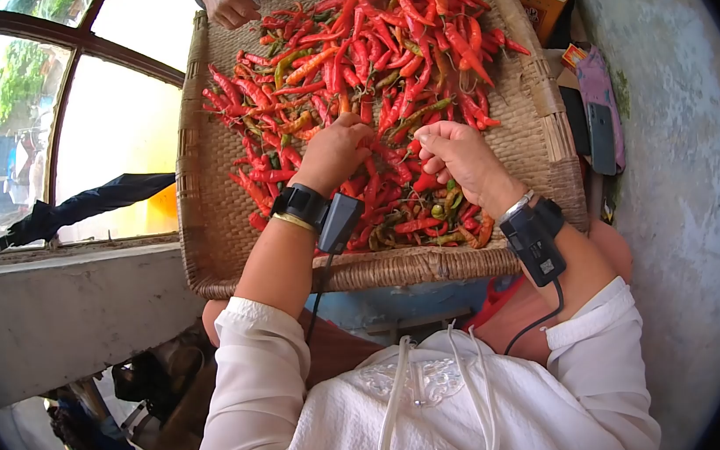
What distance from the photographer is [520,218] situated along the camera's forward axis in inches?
7.49

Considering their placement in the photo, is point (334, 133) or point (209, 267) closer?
point (334, 133)

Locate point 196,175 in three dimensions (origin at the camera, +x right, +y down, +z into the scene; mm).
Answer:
(-270, -80, 384)

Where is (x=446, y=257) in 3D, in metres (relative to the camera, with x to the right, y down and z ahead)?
(0.100, 0.038, 0.301)

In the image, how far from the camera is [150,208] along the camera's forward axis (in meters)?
0.754

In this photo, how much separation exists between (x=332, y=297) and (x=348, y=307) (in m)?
0.058

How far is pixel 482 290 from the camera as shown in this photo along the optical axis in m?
0.670

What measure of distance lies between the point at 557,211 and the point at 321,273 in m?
0.274

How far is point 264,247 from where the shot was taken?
11.35 inches

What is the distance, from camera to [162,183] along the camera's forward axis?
66.0 cm

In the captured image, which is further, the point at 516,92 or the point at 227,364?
the point at 516,92

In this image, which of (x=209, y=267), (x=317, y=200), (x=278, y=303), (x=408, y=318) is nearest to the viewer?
(x=278, y=303)

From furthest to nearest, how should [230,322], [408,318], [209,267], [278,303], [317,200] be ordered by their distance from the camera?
[408,318] > [209,267] > [317,200] > [278,303] > [230,322]

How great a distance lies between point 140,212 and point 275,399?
3.006 feet

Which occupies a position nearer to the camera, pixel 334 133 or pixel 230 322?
pixel 230 322

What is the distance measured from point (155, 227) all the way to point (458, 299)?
1037 mm

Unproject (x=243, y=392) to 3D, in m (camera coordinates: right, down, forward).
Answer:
(-0.104, 0.155, 0.196)

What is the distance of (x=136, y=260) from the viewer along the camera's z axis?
1.670ft

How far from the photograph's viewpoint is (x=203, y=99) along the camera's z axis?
0.405 m

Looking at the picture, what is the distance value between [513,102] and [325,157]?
0.280m

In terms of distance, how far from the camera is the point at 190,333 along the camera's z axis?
0.666m

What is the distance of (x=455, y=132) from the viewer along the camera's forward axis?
0.276m

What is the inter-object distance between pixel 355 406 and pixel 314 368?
0.574 ft
